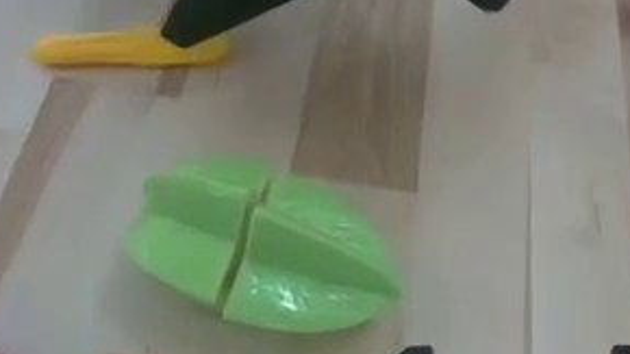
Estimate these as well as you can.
Q1. Which is the closer of the two, point (66,190) or point (116,1)?
A1. Point (66,190)

Q2. What distance separates point (59,205) from the camera?
A2. 25.0 cm

Q3. Need depth of point (420,159) from the camera.
A3. 26.8 cm

Q4. What distance separates point (29,109) from the camera?
A4. 27.1 cm

Q5. Depth of point (563,346) from the viewer?
A5. 22.6 cm

